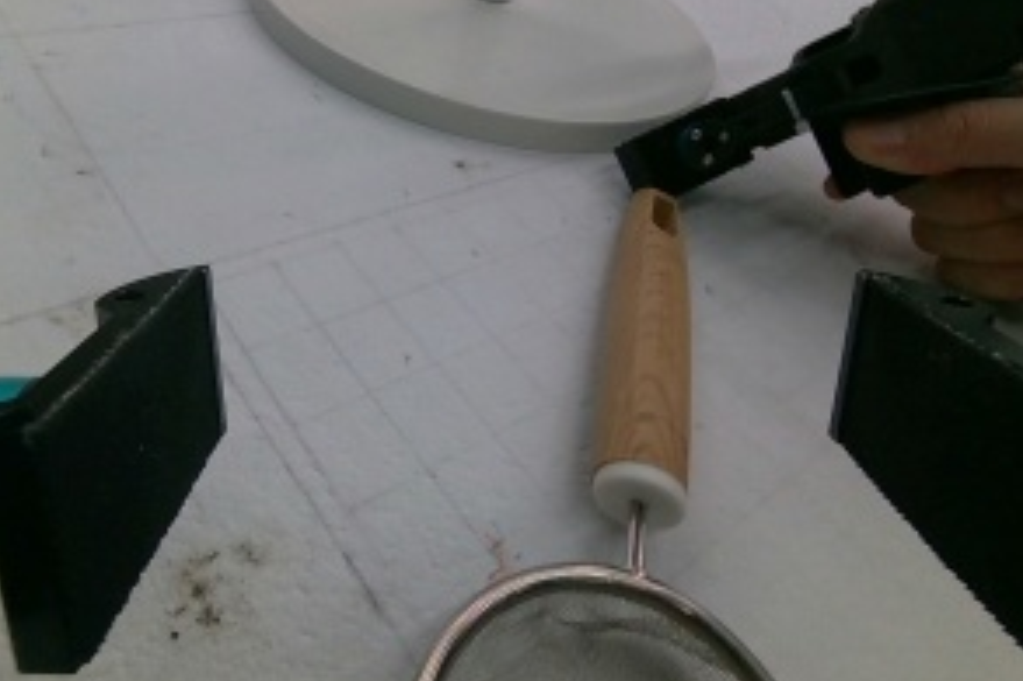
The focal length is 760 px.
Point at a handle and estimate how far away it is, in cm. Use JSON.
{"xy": [640, 469], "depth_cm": 15.6}
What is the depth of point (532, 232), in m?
0.240
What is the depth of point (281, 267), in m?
0.203
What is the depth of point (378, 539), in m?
0.154
